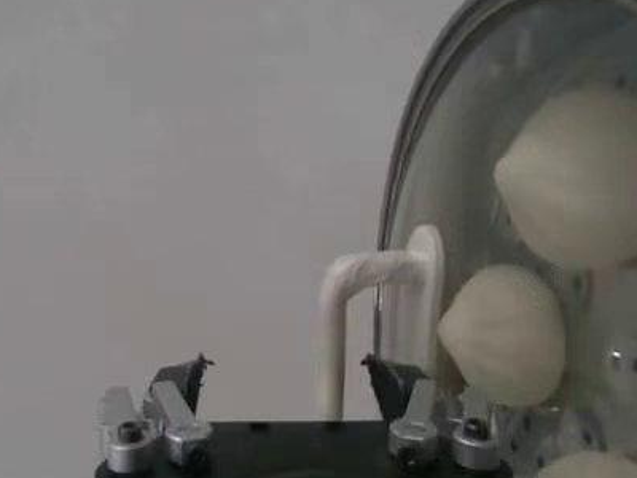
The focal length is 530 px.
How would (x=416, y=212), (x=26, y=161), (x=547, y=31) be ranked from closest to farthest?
(x=547, y=31)
(x=416, y=212)
(x=26, y=161)

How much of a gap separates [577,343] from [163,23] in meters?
0.409

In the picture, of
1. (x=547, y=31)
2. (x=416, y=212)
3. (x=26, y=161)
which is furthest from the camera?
(x=26, y=161)

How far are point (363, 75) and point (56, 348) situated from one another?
0.377 m

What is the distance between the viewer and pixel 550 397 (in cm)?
28.0

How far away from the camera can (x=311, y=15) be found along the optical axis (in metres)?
0.486

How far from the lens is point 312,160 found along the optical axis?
0.487 metres

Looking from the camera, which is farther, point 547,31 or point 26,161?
point 26,161

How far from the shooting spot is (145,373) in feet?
1.535

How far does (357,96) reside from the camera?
49.5cm

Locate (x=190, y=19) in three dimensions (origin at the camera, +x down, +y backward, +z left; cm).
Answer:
(-19.7, -46.5, 11.7)

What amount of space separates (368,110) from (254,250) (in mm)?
168

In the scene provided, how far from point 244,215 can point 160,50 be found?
167 millimetres

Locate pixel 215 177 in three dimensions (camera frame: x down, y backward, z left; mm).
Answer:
(-56, -471, 94)

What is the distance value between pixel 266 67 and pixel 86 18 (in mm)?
166

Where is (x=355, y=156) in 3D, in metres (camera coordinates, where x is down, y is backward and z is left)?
(-0.076, -0.495, -0.033)

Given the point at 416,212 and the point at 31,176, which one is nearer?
the point at 416,212

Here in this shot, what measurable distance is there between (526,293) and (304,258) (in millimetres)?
234

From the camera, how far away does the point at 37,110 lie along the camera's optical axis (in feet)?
1.443

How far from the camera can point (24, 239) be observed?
44.0 centimetres

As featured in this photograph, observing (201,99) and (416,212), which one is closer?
(416,212)

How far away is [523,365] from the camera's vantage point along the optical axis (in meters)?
0.277

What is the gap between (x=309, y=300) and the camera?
49.3 cm
